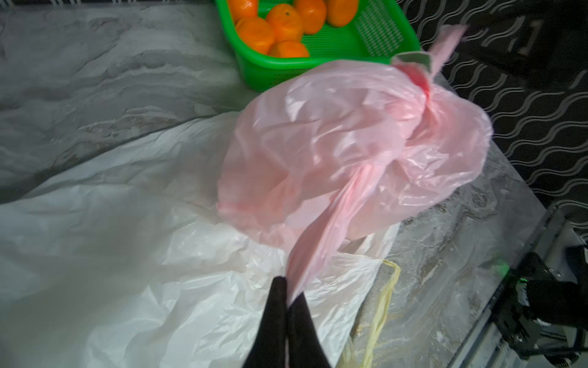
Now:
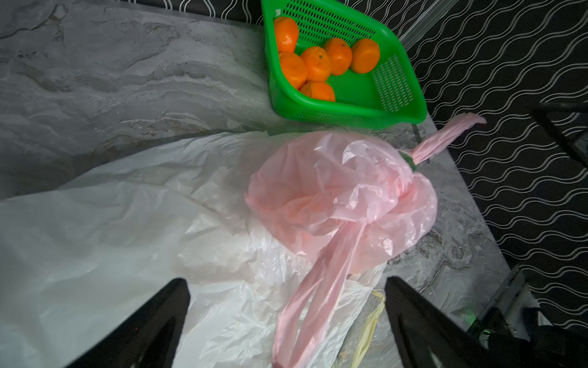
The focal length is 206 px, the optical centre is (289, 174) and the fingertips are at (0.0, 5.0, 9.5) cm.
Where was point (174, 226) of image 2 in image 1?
[145, 225]
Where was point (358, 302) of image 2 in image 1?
[367, 277]
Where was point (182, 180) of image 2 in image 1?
[150, 175]
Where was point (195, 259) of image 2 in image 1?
[174, 256]
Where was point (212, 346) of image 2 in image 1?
[204, 344]
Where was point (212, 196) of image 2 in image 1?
[189, 188]
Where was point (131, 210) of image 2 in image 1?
[90, 213]
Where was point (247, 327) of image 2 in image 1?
[243, 320]
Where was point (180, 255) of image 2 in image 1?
[156, 254]
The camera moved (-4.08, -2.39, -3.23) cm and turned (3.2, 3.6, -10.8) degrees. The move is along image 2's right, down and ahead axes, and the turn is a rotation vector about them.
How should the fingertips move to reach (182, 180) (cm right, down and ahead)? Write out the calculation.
Match in image 1: (150, 175)
Lens distortion: small
With the camera's turn undone = (150, 175) rotated by (-3.2, -3.6, 10.8) degrees = (132, 158)
Parallax in x = 132 - 182 = -50 px
Pixels from centre = 132 - 289 = -157 px
Depth = (focal length * move right - pixels from centre * move ahead) / parallax = (206 * (-4.08) - (-157) * (-3.23)) / (-50) = (-840.48 - 507.11) / (-50) = -1347.59 / (-50) = 27.0 cm
Right of the camera = (x - centre x) * depth / focal length = (182 - 289) * 27.0 / 206 = -14.0 cm
Down from the camera = (y - centre y) * depth / focal length = (180 - 174) * 27.0 / 206 = 0.8 cm
Offset = (right, down, depth) - fingertips = (-14.0, 0.8, 27.0) - (0.0, 5.0, 9.5) = (-14.0, -4.2, 17.5) cm
Between the fingers? no
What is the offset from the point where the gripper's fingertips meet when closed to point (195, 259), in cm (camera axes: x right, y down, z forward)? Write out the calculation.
Match in image 1: (174, 256)
Lens distortion: small
With the camera's turn undone = (174, 256) rotated by (-3.2, -3.6, 10.8) degrees = (138, 247)
Parallax in x = 138 - 195 = -57 px
Pixels from centre = 138 - 289 = -151 px
Depth = (focal length * move right - pixels from centre * move ahead) / parallax = (206 * (-4.08) - (-151) * (-3.23)) / (-57) = (-840.48 - 487.73) / (-57) = -1328.21 / (-57) = 23.3 cm
Right of the camera: about -10.7 cm
Down from the camera: about 9.1 cm
Offset = (right, down, depth) - fingertips = (-10.7, 9.1, 23.3) - (0.0, 5.0, 9.5) = (-10.7, 4.1, 13.8) cm
Between the fingers? no
